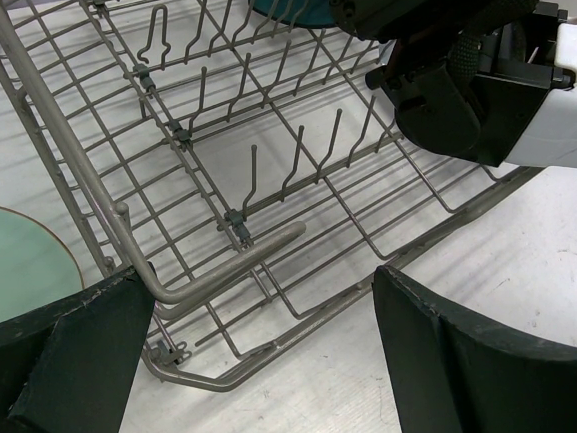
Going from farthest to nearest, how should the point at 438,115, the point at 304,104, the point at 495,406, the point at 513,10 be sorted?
the point at 304,104 > the point at 438,115 > the point at 513,10 > the point at 495,406

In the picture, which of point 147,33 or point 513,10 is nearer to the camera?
point 513,10

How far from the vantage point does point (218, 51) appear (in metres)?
0.471

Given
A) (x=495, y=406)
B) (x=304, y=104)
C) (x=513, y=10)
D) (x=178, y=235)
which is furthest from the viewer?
(x=304, y=104)

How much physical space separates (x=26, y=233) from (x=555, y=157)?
1.319 feet

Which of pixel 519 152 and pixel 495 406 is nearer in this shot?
pixel 495 406

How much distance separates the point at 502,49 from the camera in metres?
0.192

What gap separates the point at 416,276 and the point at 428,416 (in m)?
0.354

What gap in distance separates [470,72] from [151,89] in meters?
0.317

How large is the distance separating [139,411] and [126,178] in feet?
0.703

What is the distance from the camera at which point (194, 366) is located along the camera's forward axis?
0.335m

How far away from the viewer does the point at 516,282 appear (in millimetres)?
464

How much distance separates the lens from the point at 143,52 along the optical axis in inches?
17.20

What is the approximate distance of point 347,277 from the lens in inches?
16.10

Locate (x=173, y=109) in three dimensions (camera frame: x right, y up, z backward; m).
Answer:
(-0.125, 0.115, -0.423)

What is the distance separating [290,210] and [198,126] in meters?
0.134

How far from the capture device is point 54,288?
33.1 centimetres

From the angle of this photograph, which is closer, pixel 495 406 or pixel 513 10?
pixel 495 406

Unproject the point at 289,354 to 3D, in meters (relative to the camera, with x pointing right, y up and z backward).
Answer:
(0.001, -0.128, -0.361)

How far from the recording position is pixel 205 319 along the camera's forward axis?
1.160 ft

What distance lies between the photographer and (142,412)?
1.021 ft

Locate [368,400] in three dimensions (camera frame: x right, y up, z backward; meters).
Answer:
(0.075, -0.173, -0.363)

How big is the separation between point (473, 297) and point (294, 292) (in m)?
0.208
